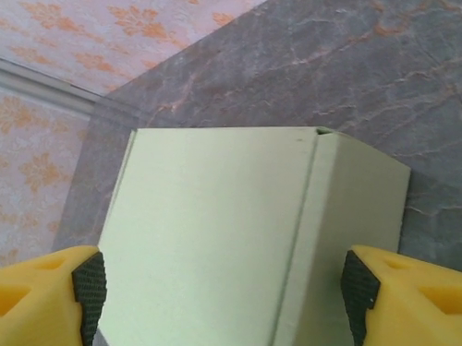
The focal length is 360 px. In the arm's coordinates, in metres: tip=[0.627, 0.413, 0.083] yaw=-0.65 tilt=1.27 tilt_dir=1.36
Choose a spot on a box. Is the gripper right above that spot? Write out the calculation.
Box: at (227, 212)
Where the gripper would land: (267, 269)
Offset right in the image ~ -0.015 m
Offset up in the image ~ 0.021 m
Image right, in the arm's axes = (cos(yaw), sin(yaw)) = (cos(-0.65), sin(-0.65)) = (0.796, -0.605)
Image up, in the arm's axes = (-sin(yaw), cos(yaw)) = (0.605, 0.796)
Move = offset right * image right + offset up * image up = -0.015 * (0.796, -0.605) + 0.021 * (0.605, 0.796) = (0.001, 0.026) m
New position = tip + move = (0.627, 0.413) + (0.001, 0.026) = (0.628, 0.439) m
Length of the move = sqrt(0.001**2 + 0.026**2) = 0.026 m
Lined up (within 0.02 m)? 0.026 >= 0.02, so no
